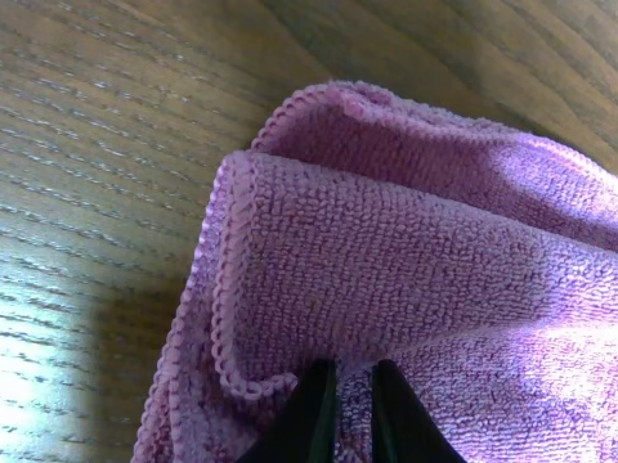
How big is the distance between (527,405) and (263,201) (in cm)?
9.3

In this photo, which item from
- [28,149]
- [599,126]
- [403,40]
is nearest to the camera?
[28,149]

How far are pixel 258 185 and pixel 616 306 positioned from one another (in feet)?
0.343

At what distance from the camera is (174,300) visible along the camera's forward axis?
0.092 meters

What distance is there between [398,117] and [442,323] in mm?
50

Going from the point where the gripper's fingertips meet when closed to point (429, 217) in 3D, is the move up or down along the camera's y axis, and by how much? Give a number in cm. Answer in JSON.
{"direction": "up", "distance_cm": 3.7}

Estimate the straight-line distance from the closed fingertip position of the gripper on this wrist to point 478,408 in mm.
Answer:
40

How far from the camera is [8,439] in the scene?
0.084 meters

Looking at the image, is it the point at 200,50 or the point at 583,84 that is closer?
the point at 200,50

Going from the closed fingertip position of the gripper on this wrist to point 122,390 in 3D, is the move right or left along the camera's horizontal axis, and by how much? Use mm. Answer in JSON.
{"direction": "left", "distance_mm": 46}

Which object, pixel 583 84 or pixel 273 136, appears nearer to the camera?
pixel 273 136

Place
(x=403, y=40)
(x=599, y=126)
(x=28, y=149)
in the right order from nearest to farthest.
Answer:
(x=28, y=149) → (x=403, y=40) → (x=599, y=126)

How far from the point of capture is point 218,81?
9.1 centimetres

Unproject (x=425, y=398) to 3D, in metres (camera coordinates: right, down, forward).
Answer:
(0.029, 0.041, 0.101)

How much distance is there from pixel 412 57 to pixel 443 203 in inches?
1.56

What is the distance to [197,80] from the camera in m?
0.090

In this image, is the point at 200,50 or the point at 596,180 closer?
the point at 200,50

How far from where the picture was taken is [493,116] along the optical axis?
0.370 ft

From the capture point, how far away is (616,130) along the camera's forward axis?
12.8cm

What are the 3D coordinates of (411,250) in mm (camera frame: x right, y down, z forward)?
(23, 4, 91)

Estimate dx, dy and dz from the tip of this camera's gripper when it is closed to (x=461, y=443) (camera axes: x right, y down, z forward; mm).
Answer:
(32, 22, 11)

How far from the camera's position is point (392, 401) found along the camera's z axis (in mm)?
71

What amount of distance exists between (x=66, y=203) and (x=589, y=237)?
0.136 m

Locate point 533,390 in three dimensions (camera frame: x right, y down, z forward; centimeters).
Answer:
(6.3, 4.5, 11.1)

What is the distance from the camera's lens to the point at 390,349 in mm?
96

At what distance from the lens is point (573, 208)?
115 millimetres

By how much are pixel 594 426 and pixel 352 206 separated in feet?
0.357
